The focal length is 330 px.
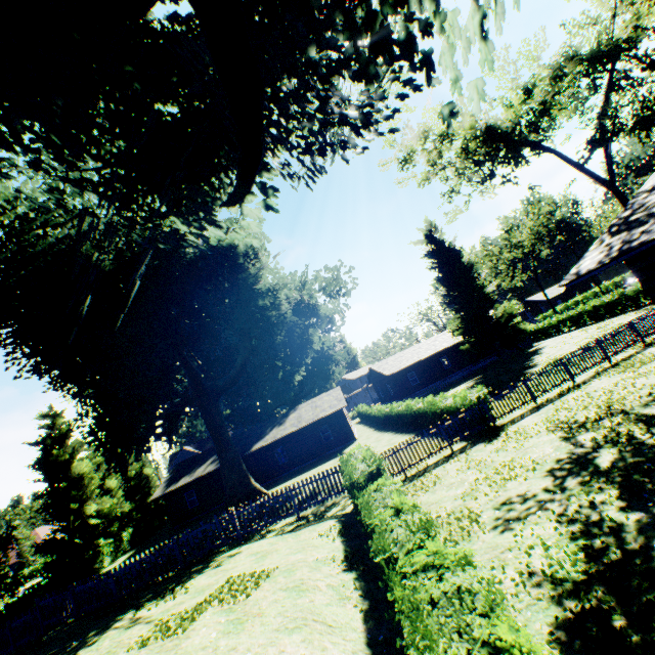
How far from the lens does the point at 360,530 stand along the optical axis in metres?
11.2

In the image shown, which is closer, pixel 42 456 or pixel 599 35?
pixel 599 35

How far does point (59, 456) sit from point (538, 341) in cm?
5574

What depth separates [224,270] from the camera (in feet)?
80.1

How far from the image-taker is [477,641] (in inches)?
128

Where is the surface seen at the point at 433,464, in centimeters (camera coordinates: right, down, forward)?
(474, 612, 1466)

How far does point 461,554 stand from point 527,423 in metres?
11.7

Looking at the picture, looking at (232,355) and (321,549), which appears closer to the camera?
(321,549)

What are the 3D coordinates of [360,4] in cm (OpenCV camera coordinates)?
(40, -388, 394)

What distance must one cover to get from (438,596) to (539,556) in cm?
378

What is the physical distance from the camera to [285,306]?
77.2ft

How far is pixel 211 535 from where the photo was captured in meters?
13.5

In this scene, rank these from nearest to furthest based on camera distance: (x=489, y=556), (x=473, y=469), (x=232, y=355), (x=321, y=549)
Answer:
(x=489, y=556) < (x=321, y=549) < (x=473, y=469) < (x=232, y=355)

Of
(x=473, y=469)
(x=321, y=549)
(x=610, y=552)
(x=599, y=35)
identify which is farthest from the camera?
(x=599, y=35)

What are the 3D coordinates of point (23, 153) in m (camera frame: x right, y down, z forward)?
(-8.31, -4.76, 8.94)

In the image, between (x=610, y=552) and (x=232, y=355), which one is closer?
(x=610, y=552)

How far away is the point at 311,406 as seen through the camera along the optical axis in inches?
1442

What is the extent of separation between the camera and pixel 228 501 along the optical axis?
26.7 meters

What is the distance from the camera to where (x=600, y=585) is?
5.13m

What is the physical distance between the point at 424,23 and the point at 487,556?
31.5 feet

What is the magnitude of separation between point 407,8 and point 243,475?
2938cm

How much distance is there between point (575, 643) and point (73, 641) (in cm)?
1193

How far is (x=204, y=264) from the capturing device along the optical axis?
2203 cm
